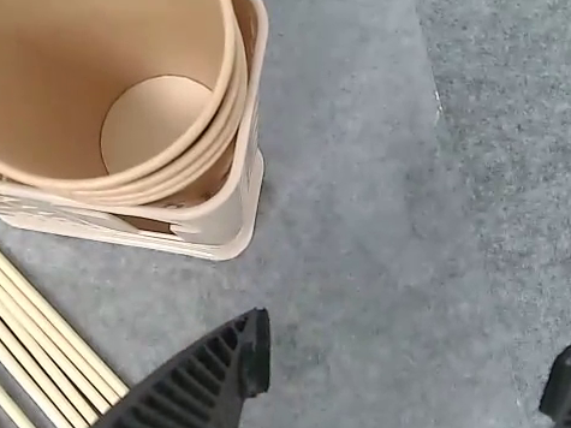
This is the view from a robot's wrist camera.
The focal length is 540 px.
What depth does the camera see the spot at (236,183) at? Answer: 155 mm
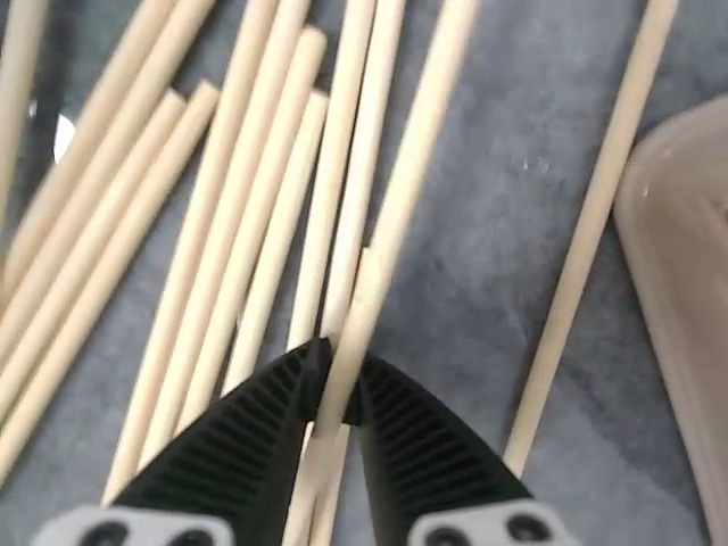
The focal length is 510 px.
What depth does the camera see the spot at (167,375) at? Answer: 122 mm
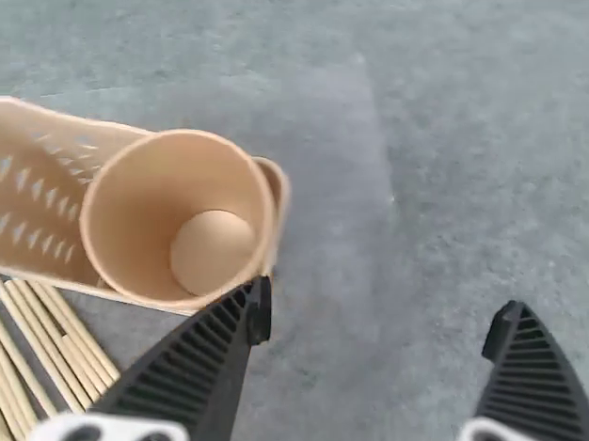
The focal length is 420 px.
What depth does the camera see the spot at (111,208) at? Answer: 176 mm
